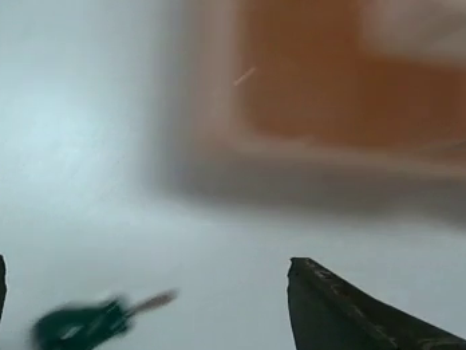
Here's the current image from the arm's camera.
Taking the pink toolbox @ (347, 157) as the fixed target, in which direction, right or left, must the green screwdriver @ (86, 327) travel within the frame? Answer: right
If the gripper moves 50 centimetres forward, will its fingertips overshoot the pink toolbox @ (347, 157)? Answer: Yes.
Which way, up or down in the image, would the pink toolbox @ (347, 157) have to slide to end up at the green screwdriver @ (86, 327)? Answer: down
